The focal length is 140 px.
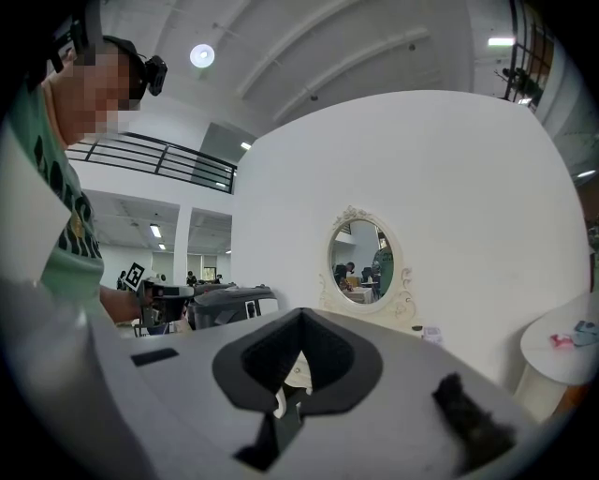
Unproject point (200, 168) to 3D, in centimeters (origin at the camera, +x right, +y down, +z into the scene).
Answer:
(-221.9, -156.4, 253.3)

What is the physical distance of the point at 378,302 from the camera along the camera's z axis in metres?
0.763

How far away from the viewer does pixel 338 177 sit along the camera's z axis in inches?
41.54

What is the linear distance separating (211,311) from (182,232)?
1.937 metres

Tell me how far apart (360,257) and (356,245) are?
90 mm

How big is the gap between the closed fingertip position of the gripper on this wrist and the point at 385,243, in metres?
0.878

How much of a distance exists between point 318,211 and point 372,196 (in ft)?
1.446

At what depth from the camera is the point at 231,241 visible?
247.8cm

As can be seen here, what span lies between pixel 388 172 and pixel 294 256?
1.004 m

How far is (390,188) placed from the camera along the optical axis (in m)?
0.784

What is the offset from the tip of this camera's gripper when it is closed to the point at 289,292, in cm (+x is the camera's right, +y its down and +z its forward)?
(-10.5, 45.2, 117.4)

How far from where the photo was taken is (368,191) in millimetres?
884

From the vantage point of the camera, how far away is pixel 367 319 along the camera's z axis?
0.785 metres

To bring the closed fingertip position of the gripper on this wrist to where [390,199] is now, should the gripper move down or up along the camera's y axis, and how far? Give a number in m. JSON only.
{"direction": "up", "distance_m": 0.303}

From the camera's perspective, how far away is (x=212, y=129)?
3105 mm

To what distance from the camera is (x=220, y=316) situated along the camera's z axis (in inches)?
31.46

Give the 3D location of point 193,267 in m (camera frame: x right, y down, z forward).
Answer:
(-5.205, 1.360, 5.760)

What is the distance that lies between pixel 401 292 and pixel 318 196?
0.927m

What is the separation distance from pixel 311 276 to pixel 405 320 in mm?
733

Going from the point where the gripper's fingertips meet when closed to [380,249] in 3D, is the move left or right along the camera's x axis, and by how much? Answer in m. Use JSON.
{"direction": "right", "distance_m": 0.507}

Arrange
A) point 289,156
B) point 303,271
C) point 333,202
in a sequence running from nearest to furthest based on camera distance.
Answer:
point 333,202 → point 303,271 → point 289,156

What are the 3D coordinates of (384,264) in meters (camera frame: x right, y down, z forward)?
(0.513, 0.158, 0.799)

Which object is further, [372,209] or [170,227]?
[170,227]

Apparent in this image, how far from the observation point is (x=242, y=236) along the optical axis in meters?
2.136

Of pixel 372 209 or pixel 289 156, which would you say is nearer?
pixel 372 209

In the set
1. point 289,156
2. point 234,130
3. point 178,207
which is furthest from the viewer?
point 234,130

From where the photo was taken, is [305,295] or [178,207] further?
[178,207]
